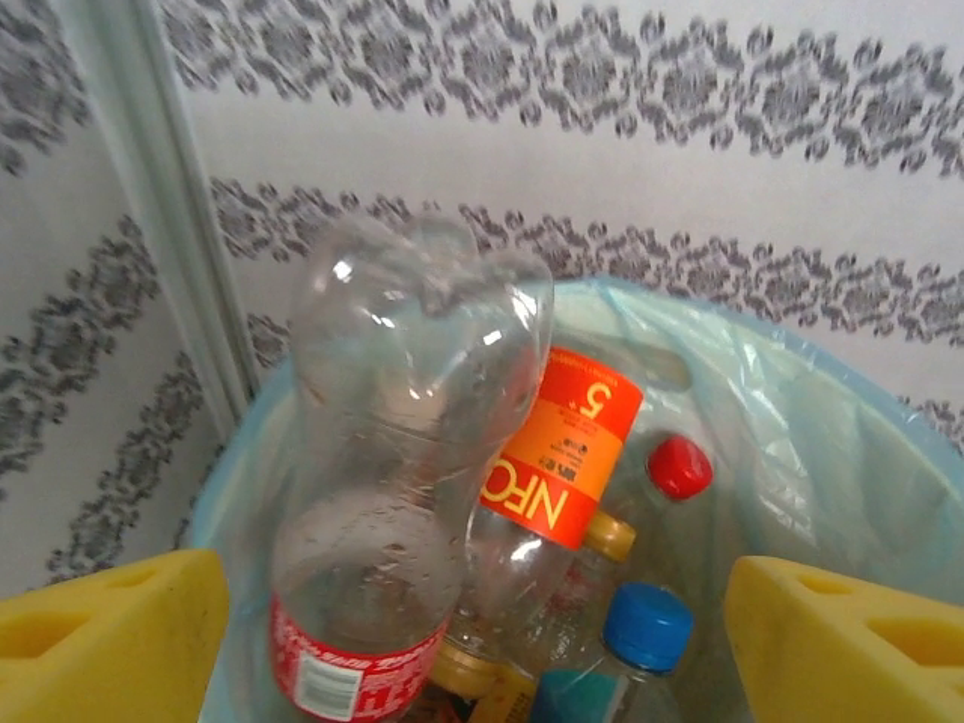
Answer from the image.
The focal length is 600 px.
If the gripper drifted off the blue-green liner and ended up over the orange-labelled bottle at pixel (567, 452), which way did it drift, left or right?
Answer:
left
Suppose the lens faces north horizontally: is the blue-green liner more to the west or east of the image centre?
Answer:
east
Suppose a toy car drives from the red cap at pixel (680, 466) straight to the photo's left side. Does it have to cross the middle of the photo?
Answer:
yes
